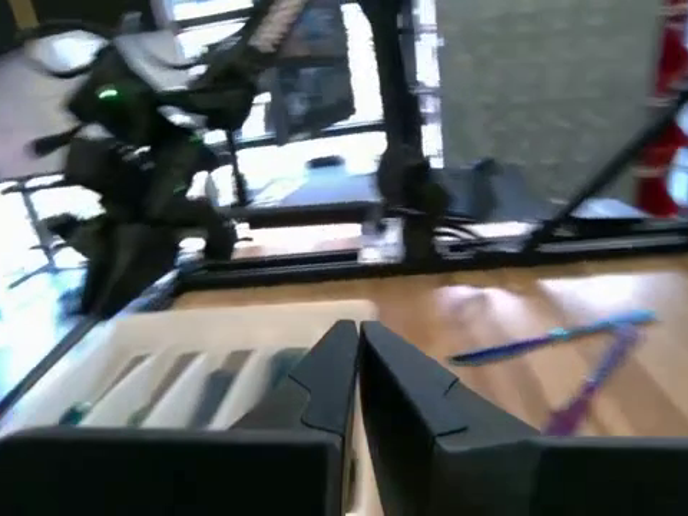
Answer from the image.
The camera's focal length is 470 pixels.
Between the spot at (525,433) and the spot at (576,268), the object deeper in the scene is the spot at (576,268).
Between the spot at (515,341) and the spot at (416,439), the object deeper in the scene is the spot at (515,341).
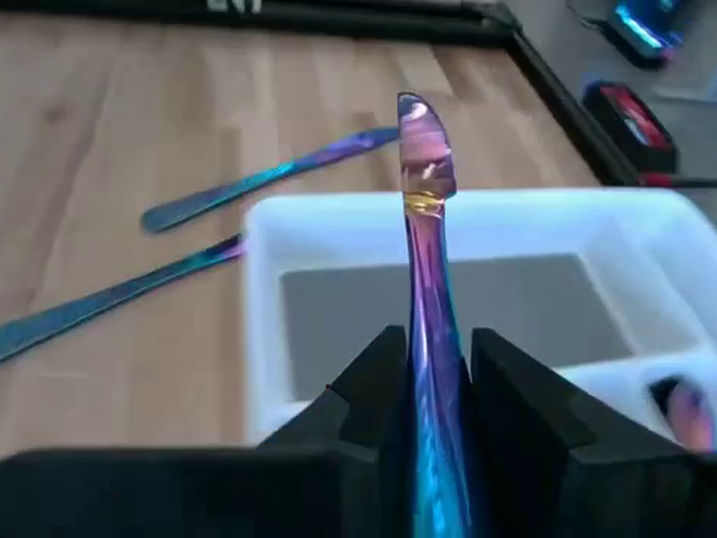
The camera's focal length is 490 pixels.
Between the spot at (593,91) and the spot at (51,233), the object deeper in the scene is the spot at (593,91).
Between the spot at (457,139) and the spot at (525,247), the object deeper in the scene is the spot at (457,139).
